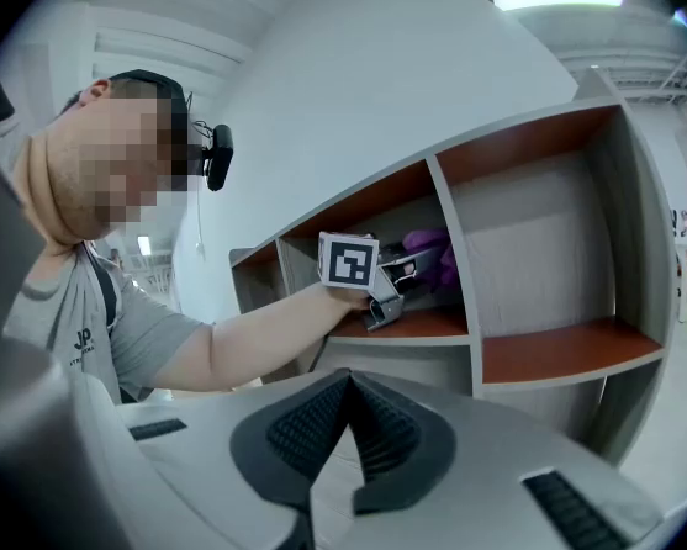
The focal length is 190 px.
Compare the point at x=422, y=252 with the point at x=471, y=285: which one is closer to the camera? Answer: point at x=471, y=285
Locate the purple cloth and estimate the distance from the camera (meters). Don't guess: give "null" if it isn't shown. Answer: x=421, y=241, 0.251 m
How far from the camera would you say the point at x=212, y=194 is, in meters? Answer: 1.048
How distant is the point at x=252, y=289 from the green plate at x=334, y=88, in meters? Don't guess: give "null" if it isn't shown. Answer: null
